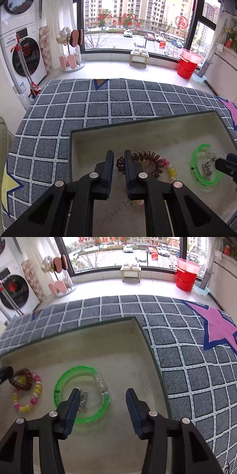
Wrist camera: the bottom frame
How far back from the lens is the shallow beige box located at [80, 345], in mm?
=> About 175mm.
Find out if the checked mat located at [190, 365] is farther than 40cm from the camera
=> No.
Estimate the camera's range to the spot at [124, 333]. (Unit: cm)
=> About 17.3cm.
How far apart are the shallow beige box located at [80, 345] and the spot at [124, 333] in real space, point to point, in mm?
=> About 70mm.
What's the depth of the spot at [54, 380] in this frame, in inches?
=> About 6.0in.
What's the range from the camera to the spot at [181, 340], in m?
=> About 0.179m.
